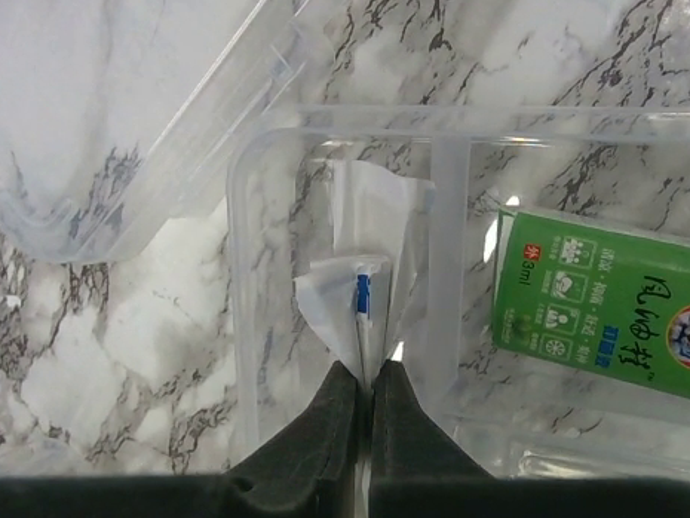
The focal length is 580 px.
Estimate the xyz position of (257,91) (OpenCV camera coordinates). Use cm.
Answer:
(-2.5, -4.9, 17.6)

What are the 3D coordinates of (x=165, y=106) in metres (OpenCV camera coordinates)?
(-0.056, -0.048, 0.192)

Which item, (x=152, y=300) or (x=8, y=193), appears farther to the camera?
(x=8, y=193)

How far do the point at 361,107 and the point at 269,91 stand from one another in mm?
30

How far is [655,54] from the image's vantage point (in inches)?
5.08

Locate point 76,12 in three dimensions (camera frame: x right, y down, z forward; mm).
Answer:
(-86, -79, 201)

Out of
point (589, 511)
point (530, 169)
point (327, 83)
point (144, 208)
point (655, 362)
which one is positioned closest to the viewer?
point (589, 511)

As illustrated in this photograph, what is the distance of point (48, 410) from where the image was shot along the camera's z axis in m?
0.246

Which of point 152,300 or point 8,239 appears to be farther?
point 8,239

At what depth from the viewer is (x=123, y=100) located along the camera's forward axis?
199mm

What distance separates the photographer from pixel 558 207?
0.471 ft

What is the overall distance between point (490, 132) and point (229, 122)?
0.262ft

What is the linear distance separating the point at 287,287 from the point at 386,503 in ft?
0.500

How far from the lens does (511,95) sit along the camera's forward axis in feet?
0.474

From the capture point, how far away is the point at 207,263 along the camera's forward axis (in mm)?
196

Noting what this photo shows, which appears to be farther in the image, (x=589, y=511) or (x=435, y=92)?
(x=435, y=92)

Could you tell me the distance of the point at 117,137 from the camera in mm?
203

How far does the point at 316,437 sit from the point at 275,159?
103mm

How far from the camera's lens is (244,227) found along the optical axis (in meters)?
0.187

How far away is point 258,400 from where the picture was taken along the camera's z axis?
196 millimetres

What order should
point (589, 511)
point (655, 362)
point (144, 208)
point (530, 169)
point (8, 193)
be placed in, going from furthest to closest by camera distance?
point (8, 193) → point (144, 208) → point (530, 169) → point (655, 362) → point (589, 511)

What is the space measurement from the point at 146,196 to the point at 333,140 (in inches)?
2.85

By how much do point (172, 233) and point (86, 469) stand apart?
0.114 meters
